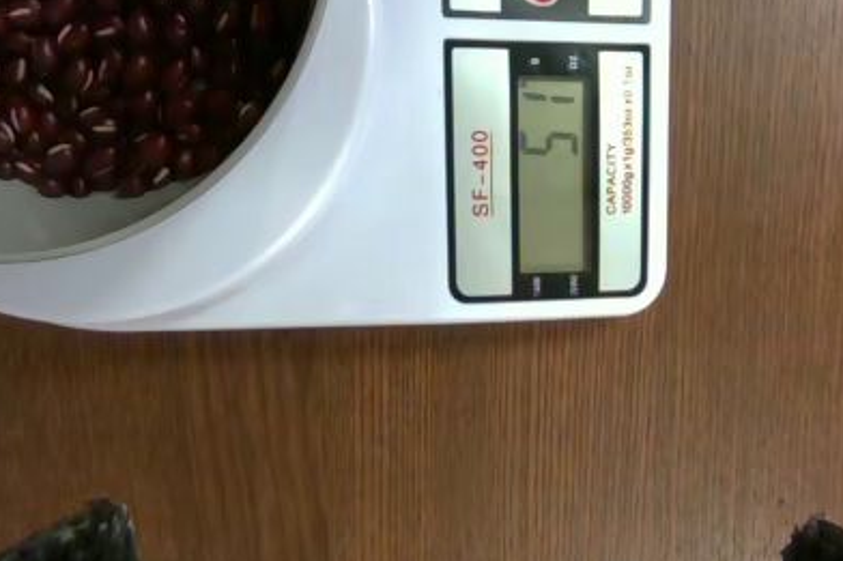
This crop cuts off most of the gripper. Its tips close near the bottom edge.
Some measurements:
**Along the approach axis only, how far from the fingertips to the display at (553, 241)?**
about 11.0 cm

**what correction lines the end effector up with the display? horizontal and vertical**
2.3 cm right, then 0.4 cm up

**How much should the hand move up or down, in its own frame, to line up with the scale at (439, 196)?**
1.7 cm up

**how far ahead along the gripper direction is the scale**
about 10.8 cm

